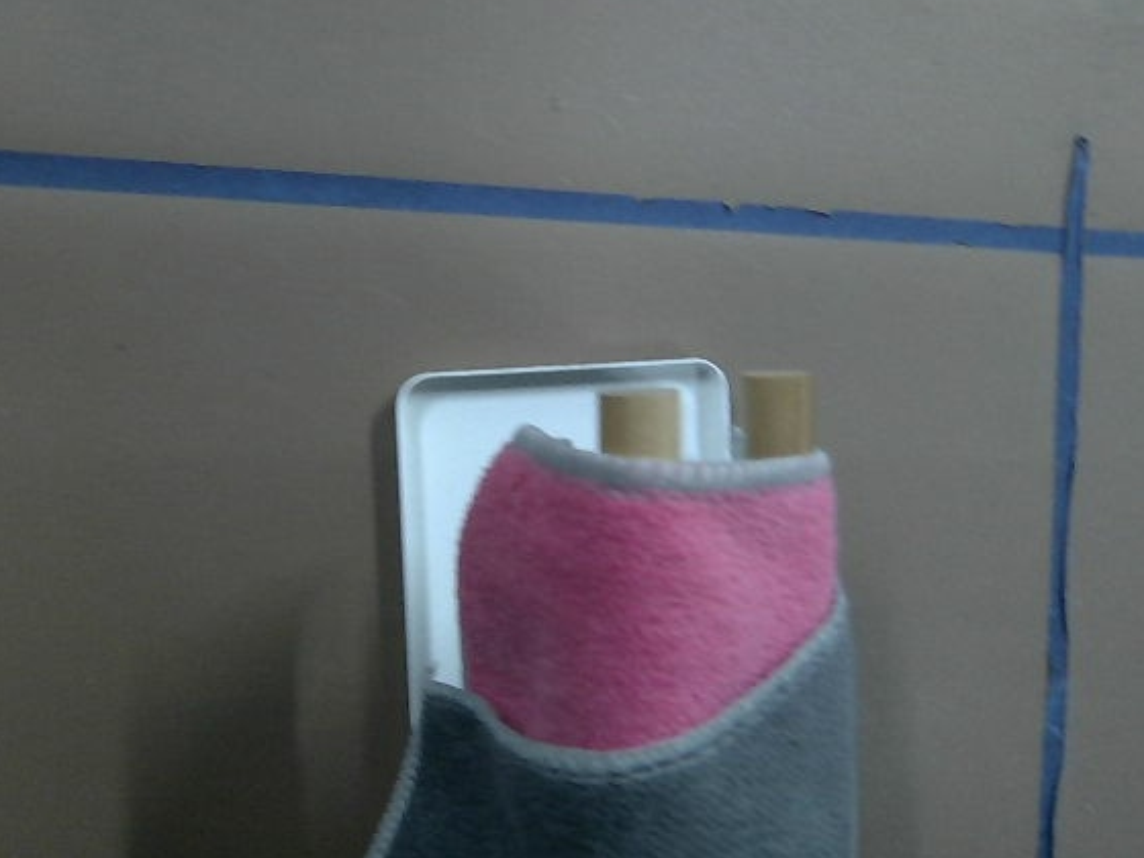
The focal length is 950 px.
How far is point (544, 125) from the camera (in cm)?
30.6
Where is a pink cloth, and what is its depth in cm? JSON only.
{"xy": [628, 609], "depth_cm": 17.6}
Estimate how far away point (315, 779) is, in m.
0.29
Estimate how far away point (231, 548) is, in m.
0.29
